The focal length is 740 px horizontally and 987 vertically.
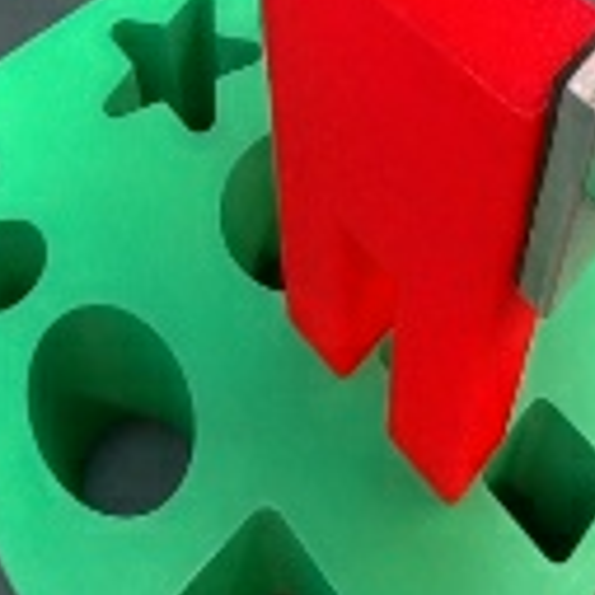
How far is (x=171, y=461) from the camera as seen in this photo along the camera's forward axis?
0.822ft

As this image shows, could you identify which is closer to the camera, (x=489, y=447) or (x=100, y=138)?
(x=489, y=447)

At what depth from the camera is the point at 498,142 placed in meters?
0.11

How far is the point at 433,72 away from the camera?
0.12 metres

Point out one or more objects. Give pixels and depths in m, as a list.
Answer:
- red block (409, 119): 0.124 m

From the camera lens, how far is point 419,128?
12.3 centimetres

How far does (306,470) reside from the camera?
0.19 metres

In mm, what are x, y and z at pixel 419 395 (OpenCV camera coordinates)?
(28, 17, 166)

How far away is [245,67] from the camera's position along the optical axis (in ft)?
0.90

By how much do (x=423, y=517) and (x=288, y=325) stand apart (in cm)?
5.7

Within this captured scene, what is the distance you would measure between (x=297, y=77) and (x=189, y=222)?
9.3 centimetres

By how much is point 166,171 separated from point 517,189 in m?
0.15

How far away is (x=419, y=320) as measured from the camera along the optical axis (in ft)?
0.50

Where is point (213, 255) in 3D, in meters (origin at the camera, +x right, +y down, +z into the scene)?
(-0.025, -0.010, 0.225)

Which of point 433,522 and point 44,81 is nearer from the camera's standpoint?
point 433,522

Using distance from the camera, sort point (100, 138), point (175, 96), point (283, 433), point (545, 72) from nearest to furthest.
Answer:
point (545, 72)
point (283, 433)
point (100, 138)
point (175, 96)

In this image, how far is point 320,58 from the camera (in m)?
0.14

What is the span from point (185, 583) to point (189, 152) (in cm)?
10.9
